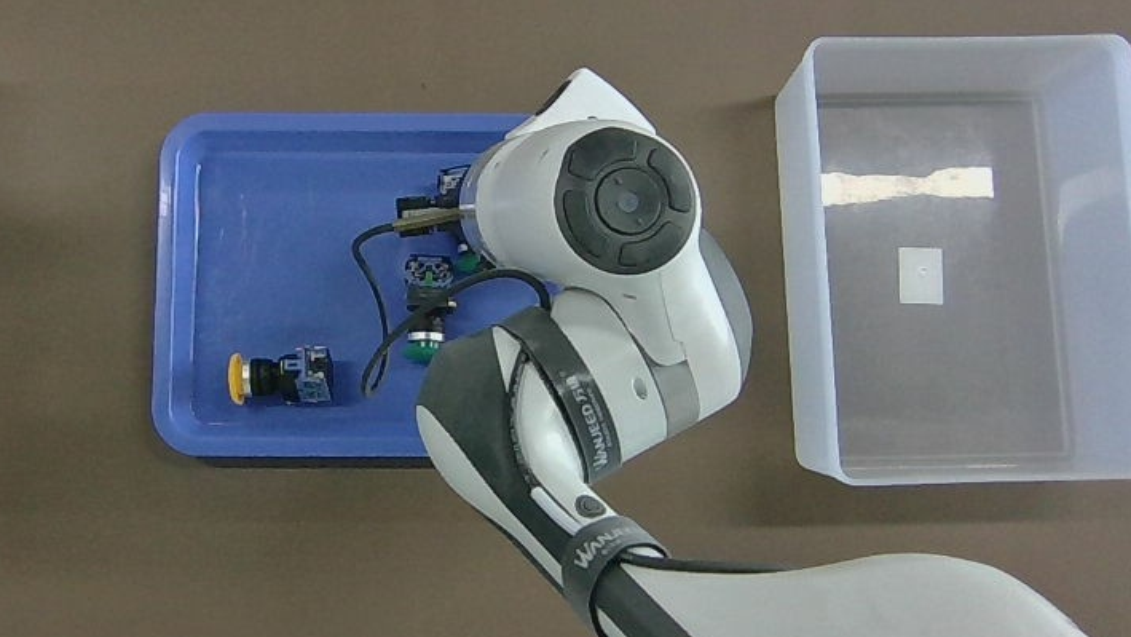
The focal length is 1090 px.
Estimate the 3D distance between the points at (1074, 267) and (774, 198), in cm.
24.3
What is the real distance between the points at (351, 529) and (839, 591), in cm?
48.0
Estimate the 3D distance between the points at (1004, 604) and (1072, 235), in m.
0.580
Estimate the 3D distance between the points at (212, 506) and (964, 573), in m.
0.570
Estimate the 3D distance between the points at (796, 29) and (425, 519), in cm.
50.8
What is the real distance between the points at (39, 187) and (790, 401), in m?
0.628
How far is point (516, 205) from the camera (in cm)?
56.2
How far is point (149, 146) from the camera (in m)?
0.891
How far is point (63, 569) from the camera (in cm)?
85.0
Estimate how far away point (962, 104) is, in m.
0.897
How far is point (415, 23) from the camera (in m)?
0.910
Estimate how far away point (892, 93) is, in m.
0.897
